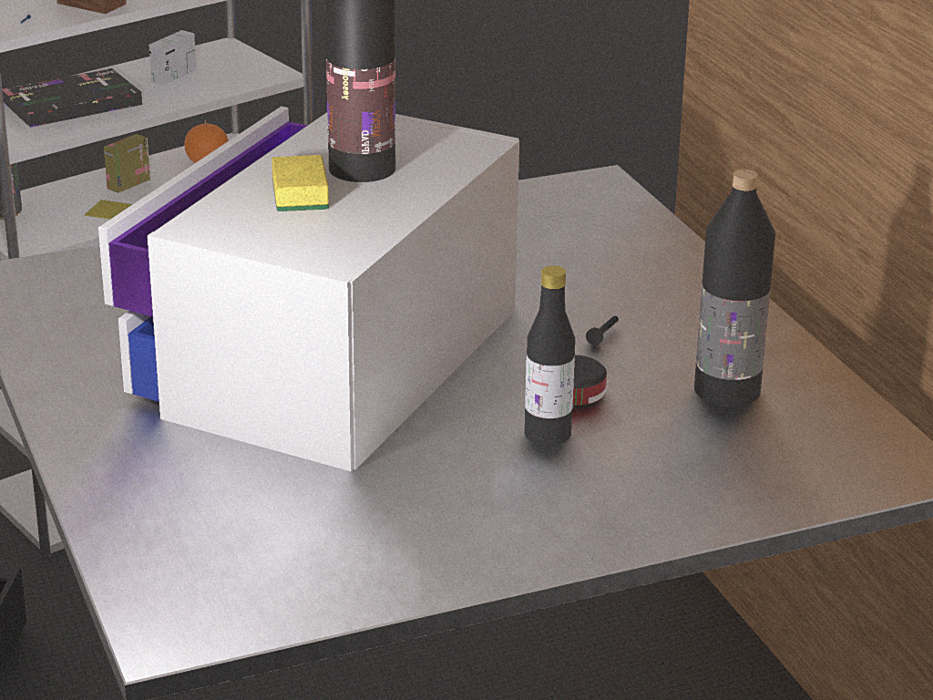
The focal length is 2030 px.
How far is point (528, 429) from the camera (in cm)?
256.3
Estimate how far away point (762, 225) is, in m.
2.543
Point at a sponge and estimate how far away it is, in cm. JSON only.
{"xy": [300, 183], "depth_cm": 253.9}
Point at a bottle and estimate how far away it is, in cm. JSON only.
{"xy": [549, 365], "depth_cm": 250.1}
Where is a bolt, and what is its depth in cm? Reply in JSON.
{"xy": [598, 333], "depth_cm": 277.6}
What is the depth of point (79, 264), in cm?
298.6
